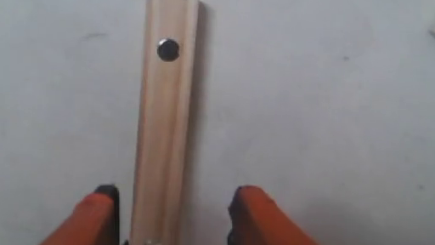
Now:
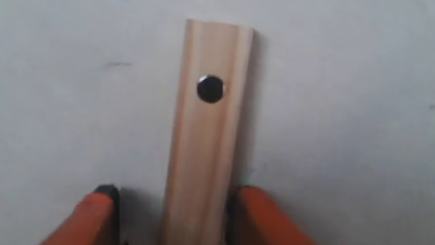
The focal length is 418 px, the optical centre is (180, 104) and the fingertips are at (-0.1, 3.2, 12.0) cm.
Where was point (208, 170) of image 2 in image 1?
[170, 119]
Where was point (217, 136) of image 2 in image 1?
[176, 89]
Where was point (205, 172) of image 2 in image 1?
[167, 121]
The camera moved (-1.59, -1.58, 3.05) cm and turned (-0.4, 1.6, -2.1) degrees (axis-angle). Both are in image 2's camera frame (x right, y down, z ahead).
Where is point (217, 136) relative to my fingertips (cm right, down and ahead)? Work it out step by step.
Match in image 1: (176, 89)
Lens distortion: small
Without the rotation = (176, 89) rotated by (0.4, -1.6, 2.1) degrees = (165, 86)
Shift in x = 165 − 217 = -52 px
Pixels from centre = 165 − 180 = -15 px
Depth = (focal length × move right − pixels from centre × move ahead) ÷ shift = (418 × (-1.59) − (-15) × 3.05) ÷ (-52) = (-664.62 − (-45.75)) ÷ (-52) = -618.87 ÷ (-52) = 11.9 cm
Right of the camera = (x − centre x) × depth ÷ focal length = (217 − 180) × 11.9 ÷ 418 = 1.1 cm
Down from the camera = (y − centre y) × depth ÷ focal length = (136 − 104) × 11.9 ÷ 418 = 0.9 cm
From the fingertips = (right, down, depth) − fingertips = (1.1, 0.9, 11.9) − (-0.1, 3.2, 12.0) = (1.2, -2.3, -0.1) cm
Would closing now pinch that exact spot? no
